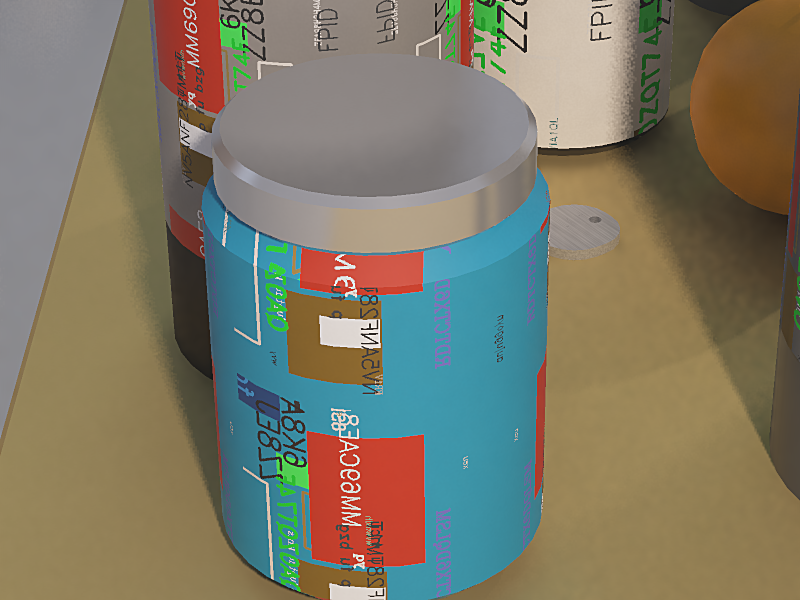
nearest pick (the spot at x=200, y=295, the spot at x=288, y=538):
the spot at x=288, y=538
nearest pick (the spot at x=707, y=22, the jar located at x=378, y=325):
the jar located at x=378, y=325
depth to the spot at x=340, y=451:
0.530 m
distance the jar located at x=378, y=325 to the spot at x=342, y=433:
0.031 m
